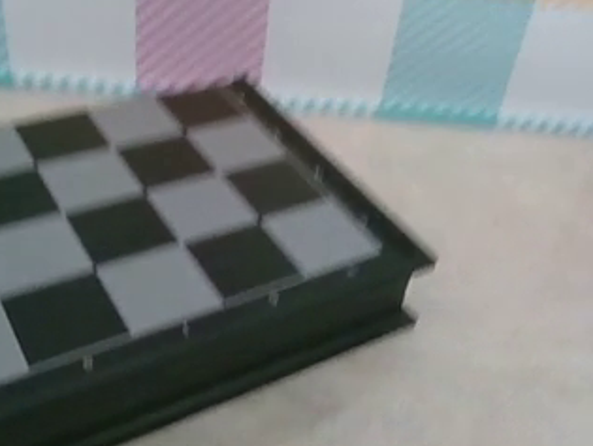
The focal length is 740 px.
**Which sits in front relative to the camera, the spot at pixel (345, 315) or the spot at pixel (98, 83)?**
spot at pixel (345, 315)

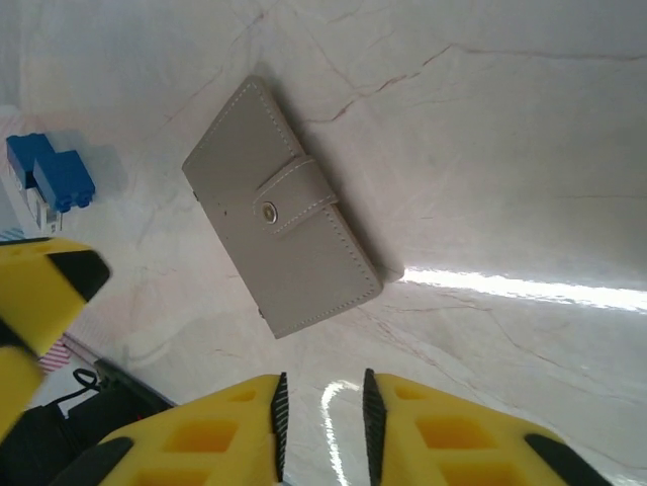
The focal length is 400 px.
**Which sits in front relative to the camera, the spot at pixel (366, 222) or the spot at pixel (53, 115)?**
spot at pixel (366, 222)

